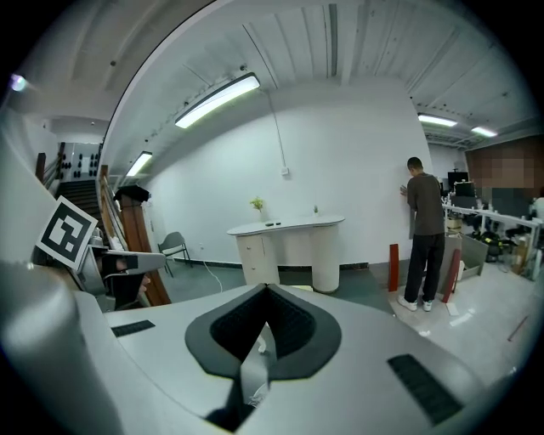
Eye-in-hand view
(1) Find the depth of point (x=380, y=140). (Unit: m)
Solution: About 1.100 m
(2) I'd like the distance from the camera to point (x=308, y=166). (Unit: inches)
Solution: About 58.1 in
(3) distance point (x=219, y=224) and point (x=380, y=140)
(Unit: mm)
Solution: About 2622 mm
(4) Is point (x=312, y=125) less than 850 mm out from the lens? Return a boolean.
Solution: False
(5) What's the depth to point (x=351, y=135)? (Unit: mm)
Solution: About 1220 mm
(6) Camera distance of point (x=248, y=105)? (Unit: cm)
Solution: About 158.4 cm
